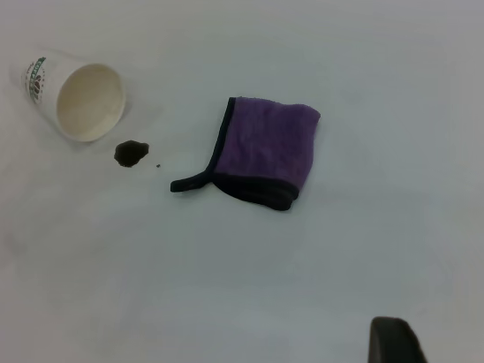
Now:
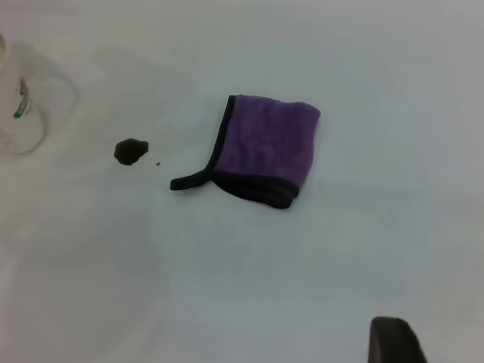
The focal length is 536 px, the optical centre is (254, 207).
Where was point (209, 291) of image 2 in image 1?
[209, 292]
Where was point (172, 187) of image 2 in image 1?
[172, 189]
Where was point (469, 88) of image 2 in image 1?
[469, 90]
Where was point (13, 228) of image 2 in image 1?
[13, 229]
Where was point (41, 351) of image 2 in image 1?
[41, 352]
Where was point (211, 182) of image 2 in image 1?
[211, 184]
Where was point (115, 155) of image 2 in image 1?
[115, 157]
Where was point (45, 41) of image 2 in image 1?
[46, 43]
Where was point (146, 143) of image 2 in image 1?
[146, 145]
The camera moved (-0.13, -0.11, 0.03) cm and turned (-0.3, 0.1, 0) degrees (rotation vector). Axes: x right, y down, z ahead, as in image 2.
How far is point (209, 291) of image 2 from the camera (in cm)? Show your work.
Match in image 1: (209, 292)
Lens distortion: small
Without the rotation = (209, 292) rotated by (0.3, -0.1, 0) degrees = (208, 289)
Parallax in y = 289 - 291 = -2 px, too small to triangulate
Estimated depth ~ 51.8 cm
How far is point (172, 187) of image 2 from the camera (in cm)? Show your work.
Match in image 1: (172, 189)
Lens distortion: small
Without the rotation = (172, 189) rotated by (0.3, -0.1, 0) degrees = (171, 186)
Parallax in x = 171 - 172 = -1 px, too small to triangulate
Estimated depth ~ 57.7 cm
